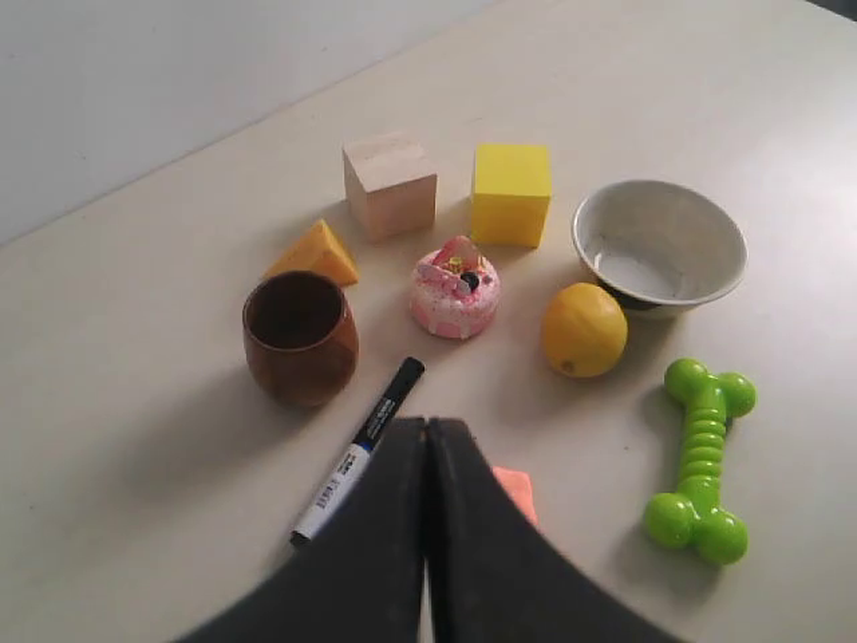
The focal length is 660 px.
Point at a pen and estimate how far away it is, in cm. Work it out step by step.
Pixel: (316, 509)
Edge pixels: (298, 545), (419, 361)
Span in pixels = sqrt((419 - 298)**2 + (545 - 361)**2) = 220 px
Physical span ~ 14.4 cm
Depth = focal length * physical span / span in pixels = 660 * 14.4 / 220 = 43.2 cm
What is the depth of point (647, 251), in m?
0.551
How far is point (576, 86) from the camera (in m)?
0.708
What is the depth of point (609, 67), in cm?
73.1
